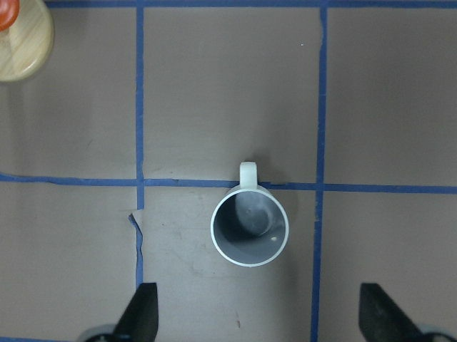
The cup lies ahead of the gripper tips, along the gripper axis, by twenty-eight centimetres.
